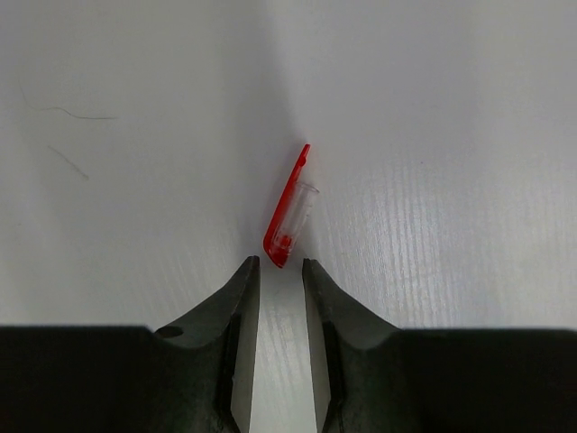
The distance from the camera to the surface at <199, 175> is 15 cm.
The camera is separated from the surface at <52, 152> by 15 cm.
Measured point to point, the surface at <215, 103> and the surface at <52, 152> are 7 cm apart.
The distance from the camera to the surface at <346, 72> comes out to 13 cm.
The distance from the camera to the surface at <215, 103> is 14 cm.
